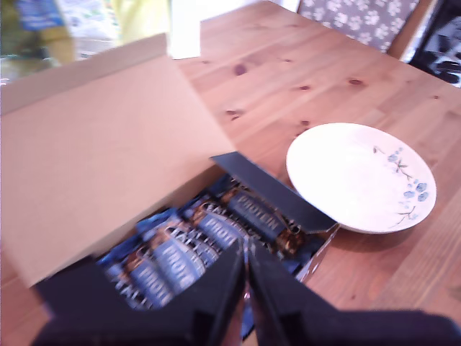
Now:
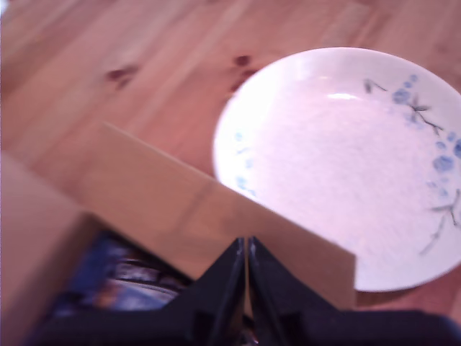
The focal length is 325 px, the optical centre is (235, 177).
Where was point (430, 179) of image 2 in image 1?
[400, 200]
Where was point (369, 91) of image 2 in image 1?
[375, 152]
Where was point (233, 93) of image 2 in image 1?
[296, 137]
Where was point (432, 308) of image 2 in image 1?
[390, 261]
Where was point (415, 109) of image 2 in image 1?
[399, 166]
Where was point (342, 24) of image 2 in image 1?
[366, 118]
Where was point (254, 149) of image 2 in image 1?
[306, 164]
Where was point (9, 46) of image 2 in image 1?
hidden
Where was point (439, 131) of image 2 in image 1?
[410, 178]
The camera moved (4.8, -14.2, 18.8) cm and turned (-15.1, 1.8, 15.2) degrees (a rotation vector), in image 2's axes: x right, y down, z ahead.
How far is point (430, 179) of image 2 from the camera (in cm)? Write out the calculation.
Match in image 1: (400, 200)
Lens distortion: small
Corrected for the turn = (400, 200) rotated by (15.1, -1.8, -15.2) degrees = (382, 71)
Shift in y = 71 − 179 = -108 px
Pixels from centre = 71 − 177 = -106 px
Depth = (focal length × move down − pixels from centre × move ahead) ÷ shift = (325 × (-14.2) − (-106) × 18.8) ÷ (-108) = (-4615 − (-1992.8)) ÷ (-108) = -2622.2 ÷ (-108) = 24.3 cm
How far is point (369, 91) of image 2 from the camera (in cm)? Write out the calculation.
Match in image 1: (375, 152)
Lens distortion: small
Corrected for the turn = (375, 152) rotated by (15.1, -1.8, -15.2) degrees = (349, 26)
Shift in y = 26 − 91 = -65 px
Pixels from centre = 26 − 177 = -151 px
Depth = (focal length × move down − pixels from centre × move ahead) ÷ shift = (325 × (-14.2) − (-151) × 18.8) ÷ (-65) = (-4615 − (-2838.8)) ÷ (-65) = -1776.2 ÷ (-65) = 27.3 cm
